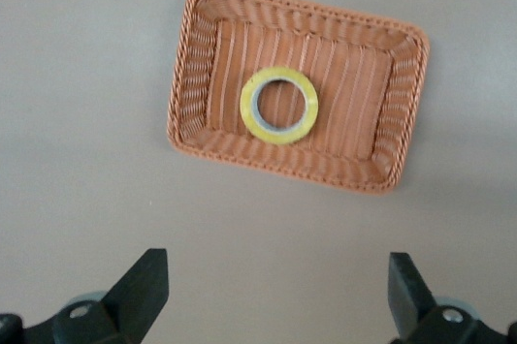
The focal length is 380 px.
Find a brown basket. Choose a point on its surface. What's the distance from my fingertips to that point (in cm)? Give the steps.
Where the fingertips would meet: at (279, 273), depth ≈ 16.4 cm
Brown basket: at (363, 61), depth ≈ 57.7 cm
Forward = object depth − fingertip depth = 57.7 − 16.4 = 41.3 cm
Right of the fingertips ≈ 10.3 cm
Down from the fingertips ≈ -16.9 cm
Straight-line distance = √(forward² + right² + down²) = √(41.3² + 10.3² + (-16.9)²) = 45.8 cm
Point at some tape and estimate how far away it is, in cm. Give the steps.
Location: (278, 136)
Opposite edges: (240, 105), (317, 105)
Size in the image = 317 − 240 = 77 px
Physical size ≈ 11.4 cm
Depth = focal length × physical size / size in the image = 380 × 11.4 / 77 = 56.3 cm
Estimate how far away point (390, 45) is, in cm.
55.3
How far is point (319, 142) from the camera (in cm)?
59.6
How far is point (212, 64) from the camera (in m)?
0.588
